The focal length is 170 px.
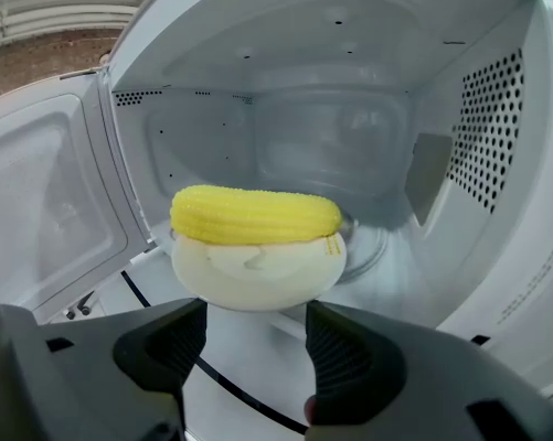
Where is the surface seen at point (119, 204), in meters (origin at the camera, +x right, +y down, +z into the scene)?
(-0.179, -0.019, 0.144)

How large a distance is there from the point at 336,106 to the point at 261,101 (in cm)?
16.8

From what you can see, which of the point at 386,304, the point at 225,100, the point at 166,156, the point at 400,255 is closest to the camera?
the point at 386,304

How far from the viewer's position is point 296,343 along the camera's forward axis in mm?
129

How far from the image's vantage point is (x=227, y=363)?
0.115 meters

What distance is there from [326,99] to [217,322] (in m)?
0.364

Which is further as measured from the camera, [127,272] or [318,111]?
[318,111]

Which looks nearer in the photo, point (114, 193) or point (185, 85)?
point (114, 193)

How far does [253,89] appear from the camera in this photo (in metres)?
0.286

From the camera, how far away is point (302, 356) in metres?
0.119

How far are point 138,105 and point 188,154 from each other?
10.0 cm

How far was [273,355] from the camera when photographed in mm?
121

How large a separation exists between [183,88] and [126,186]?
157 mm

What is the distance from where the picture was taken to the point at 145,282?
0.557 ft

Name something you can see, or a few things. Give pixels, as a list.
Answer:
- yellow corn cob [256, 215]
- open white microwave [392, 83]
- glass turntable [370, 248]
- white bowl [259, 277]

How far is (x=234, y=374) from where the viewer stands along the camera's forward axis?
0.355ft

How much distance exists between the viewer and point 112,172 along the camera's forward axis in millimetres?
127

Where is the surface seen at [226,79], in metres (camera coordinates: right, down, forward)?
(-0.076, -0.231, 0.217)
